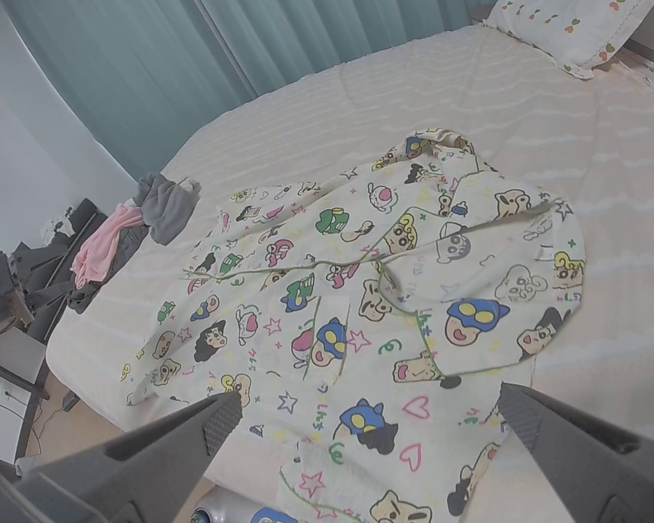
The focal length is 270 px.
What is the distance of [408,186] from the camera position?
0.34m

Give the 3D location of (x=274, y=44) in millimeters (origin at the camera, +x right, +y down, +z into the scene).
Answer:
(-331, -1209, 1300)

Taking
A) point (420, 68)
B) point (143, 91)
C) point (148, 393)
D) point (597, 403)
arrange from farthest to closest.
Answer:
1. point (143, 91)
2. point (420, 68)
3. point (148, 393)
4. point (597, 403)

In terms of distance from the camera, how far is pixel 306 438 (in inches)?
8.91

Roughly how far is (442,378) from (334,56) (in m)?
1.65

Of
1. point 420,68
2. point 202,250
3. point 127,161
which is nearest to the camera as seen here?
point 202,250

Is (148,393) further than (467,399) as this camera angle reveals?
Yes

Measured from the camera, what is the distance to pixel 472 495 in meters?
0.15

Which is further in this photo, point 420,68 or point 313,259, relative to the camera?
point 420,68

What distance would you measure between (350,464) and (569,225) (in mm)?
304

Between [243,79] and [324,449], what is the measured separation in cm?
187.5

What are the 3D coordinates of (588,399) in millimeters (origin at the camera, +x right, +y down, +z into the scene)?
(196, 108, 139)

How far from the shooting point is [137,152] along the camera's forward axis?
2110 millimetres

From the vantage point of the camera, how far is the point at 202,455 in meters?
0.07

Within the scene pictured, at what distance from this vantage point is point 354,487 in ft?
0.60

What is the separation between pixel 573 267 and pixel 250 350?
35.2cm

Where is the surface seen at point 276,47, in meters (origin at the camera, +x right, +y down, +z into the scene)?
(-0.316, -1.197, 1.310)

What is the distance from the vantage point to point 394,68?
0.74 meters

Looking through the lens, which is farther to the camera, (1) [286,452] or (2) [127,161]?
(2) [127,161]

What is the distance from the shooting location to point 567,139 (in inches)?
11.04

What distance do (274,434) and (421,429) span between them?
14.4 centimetres

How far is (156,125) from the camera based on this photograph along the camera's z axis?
1.87 m

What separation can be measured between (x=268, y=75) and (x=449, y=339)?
1.77 m
